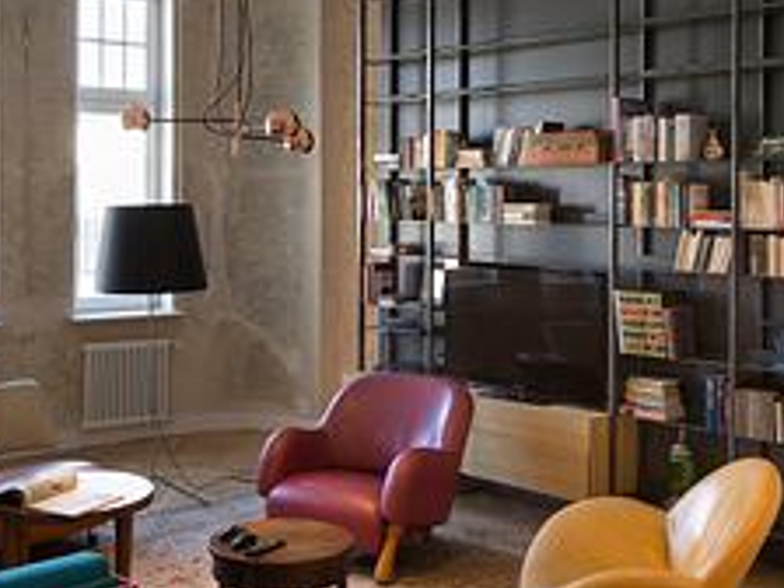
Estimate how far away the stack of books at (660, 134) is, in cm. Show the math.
Edges: (622, 134), (710, 131)
Real span ≈ 38.2 cm
Span in pixels = √((710 - 622)² + (134 - 131)²) = 88 px
Focal length ≈ 1130 px
Distance = focal length · real span / span in pixels = 1130 · 38.2 / 88 = 490.5 cm
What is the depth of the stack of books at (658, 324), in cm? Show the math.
Edges: (614, 323), (690, 323)
Real span ≈ 33.7 cm
Span in pixels = 690 - 614 = 76 px
Distance = focal length · real span / span in pixels = 1130 · 33.7 / 76 = 501.1 cm
